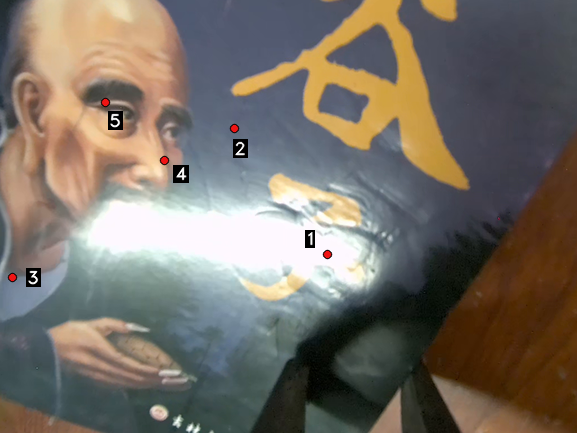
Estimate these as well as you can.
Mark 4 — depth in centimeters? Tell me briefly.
The z-distance from the camera to mark 4 is 10 centimetres.
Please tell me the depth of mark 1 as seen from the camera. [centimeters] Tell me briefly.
In camera coordinates, mark 1 has a depth of 9 centimetres.
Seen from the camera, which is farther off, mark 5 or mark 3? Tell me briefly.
Comparing mark 3 and mark 5, the more distant object is mark 3.
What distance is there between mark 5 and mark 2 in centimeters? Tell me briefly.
Mark 2 lies at a distance from mark 5 of about 3 centimetres.
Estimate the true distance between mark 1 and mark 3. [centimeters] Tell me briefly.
Measured in 3D, the distance from mark 1 to mark 3 is 10 centimetres.
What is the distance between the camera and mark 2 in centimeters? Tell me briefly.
The camera sees mark 2 at a depth of 9 centimetres.
